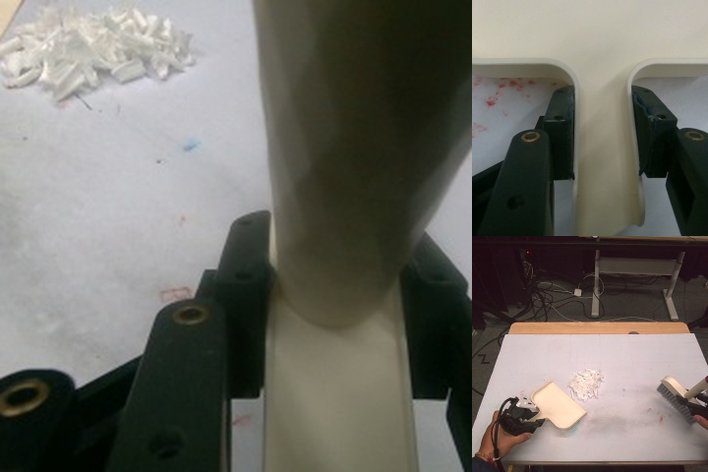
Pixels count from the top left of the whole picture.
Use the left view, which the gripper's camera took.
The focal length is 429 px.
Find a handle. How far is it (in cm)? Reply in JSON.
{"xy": [364, 148], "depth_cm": 5.4}
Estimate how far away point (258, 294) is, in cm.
7.9
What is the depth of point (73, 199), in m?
0.233
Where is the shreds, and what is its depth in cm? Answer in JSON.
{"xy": [95, 44], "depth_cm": 29.3}
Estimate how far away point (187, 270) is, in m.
0.211
